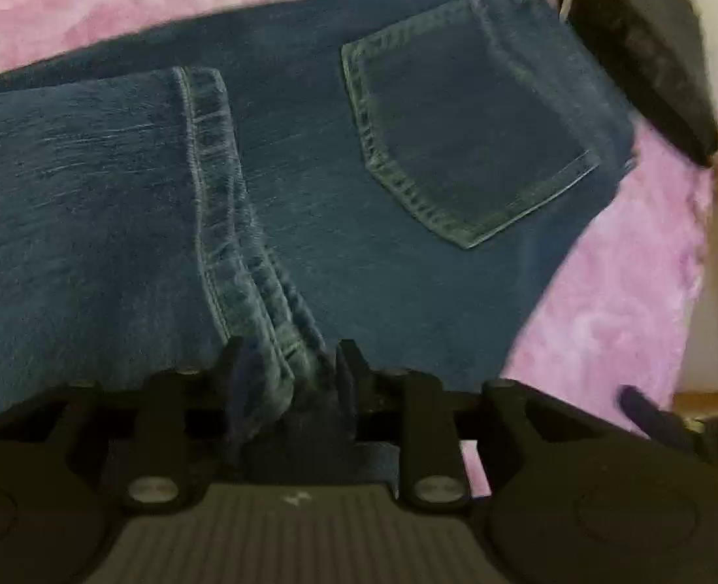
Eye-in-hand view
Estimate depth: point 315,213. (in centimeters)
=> about 22cm
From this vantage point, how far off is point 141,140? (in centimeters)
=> about 18cm
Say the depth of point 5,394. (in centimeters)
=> about 13cm
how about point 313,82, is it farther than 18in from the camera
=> no
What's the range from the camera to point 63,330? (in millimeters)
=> about 152mm
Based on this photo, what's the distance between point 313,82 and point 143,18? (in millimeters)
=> about 95mm
